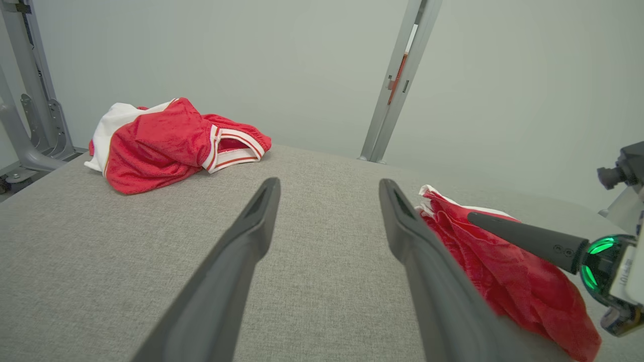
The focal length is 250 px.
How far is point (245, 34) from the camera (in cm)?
63.1
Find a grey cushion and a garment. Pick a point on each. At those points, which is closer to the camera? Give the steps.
Grey cushion: pixel (103, 250), depth ~ 21.4 cm
Garment: pixel (155, 144), depth ~ 28.0 cm
Depths: 21.4 < 28.0
Closer: grey cushion
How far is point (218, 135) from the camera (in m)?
0.344
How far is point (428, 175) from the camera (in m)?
0.493
